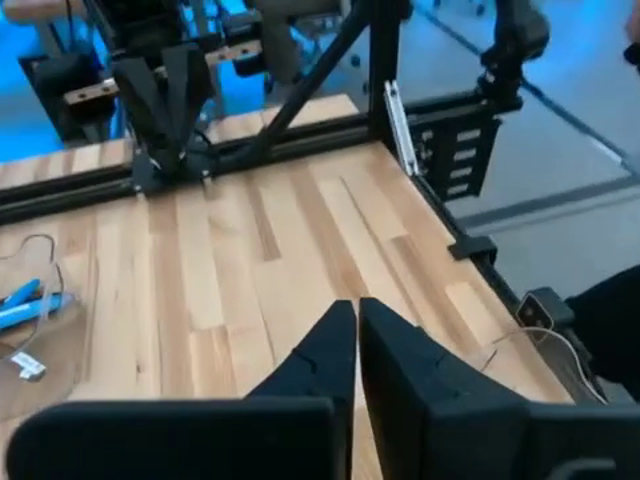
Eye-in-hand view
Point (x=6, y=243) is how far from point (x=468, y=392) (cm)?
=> 74.9 centimetres
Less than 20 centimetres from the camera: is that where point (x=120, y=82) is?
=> no
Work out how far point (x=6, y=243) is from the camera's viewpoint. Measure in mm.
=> 631 millimetres
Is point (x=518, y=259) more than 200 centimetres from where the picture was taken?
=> no
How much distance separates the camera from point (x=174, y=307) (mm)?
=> 532 millimetres
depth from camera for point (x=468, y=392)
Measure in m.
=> 0.060 metres
